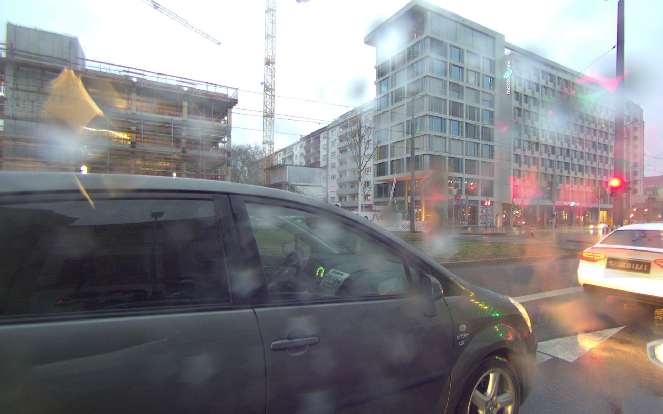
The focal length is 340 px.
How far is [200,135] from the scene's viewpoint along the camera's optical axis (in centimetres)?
4096

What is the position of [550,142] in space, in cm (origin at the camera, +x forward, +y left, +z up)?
(7017, -4461, 1327)

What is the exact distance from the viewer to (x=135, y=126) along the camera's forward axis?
44.2 m

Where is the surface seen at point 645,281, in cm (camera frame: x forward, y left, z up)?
(495, -453, -100)

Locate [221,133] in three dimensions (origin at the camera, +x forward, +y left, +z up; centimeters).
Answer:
(4736, 1564, 1019)

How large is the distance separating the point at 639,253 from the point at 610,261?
371 mm

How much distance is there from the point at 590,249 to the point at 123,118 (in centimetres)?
4662

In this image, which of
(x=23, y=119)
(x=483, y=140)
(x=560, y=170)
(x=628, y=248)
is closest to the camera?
(x=628, y=248)

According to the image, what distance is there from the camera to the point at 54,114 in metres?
35.5

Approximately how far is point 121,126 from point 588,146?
3627 inches

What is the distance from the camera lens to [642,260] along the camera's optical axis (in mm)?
5034

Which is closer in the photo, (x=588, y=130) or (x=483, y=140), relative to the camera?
(x=483, y=140)

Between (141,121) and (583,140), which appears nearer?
(141,121)

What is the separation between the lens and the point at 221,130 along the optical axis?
151 feet

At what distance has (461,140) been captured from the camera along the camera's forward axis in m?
59.4

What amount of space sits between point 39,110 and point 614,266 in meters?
46.8

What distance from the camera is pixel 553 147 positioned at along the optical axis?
231ft

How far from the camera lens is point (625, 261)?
17.0 feet

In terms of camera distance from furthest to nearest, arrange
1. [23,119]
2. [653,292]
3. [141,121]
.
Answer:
1. [141,121]
2. [23,119]
3. [653,292]

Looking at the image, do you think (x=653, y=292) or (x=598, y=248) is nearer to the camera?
(x=653, y=292)

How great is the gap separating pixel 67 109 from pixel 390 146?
46949 millimetres

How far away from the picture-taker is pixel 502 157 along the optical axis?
210 ft

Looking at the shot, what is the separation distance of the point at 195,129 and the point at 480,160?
4839cm
